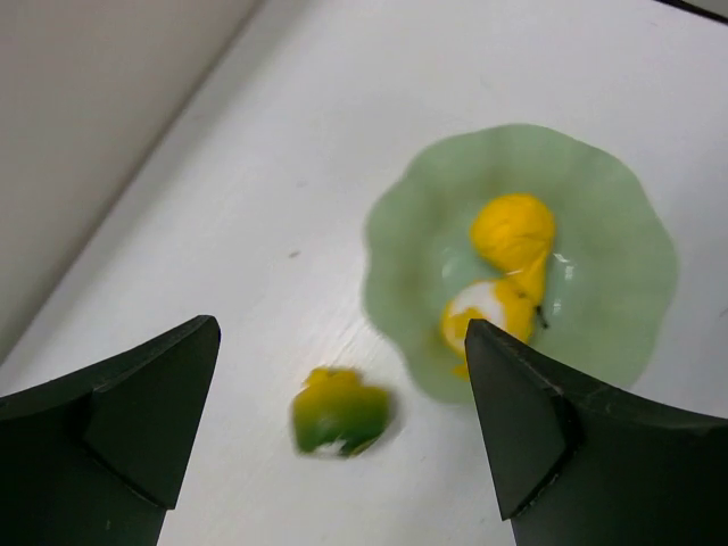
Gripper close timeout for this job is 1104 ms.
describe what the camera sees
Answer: Two dark gripper fingers are over a white surface with a green and yellow object and a pale green scalloped bowl holding yellow items.
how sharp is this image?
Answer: It's rather blurry, with soft edges on the objects.
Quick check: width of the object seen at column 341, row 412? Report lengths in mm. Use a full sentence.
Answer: A grasp on the object seen at column 341, row 412 requires a jaw opening of about 81 millimeters.
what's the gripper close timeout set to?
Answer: It's set to 1104 ms.
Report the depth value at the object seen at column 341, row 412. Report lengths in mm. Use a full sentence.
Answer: Measured from the camera, the object seen at column 341, row 412 is 338 millimeters away.
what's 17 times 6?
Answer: 17 times 6 is 102.
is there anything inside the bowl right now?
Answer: Yes, yellow objects.
